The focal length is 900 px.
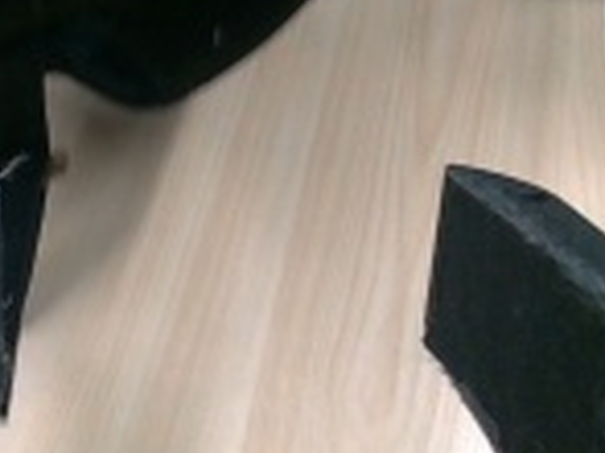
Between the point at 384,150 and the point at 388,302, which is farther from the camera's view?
the point at 384,150

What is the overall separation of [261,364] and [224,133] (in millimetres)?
91

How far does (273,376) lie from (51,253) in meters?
0.08

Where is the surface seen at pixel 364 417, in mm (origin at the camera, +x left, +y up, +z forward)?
(-16, -55, 267)

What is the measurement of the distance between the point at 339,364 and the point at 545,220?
0.616 feet

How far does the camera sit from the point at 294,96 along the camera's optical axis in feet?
1.10

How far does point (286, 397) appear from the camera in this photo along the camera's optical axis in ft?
0.87

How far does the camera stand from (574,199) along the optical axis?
330mm

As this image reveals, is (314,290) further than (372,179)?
No

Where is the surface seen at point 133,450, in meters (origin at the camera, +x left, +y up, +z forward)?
(0.047, -0.062, 0.248)

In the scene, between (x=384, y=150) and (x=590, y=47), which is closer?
(x=384, y=150)

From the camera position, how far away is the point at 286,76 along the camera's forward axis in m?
0.34

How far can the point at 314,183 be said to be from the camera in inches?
12.38

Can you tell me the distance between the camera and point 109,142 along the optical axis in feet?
1.01

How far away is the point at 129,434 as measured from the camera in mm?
251

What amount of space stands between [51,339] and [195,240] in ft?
0.19

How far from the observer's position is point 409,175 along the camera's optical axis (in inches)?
12.73
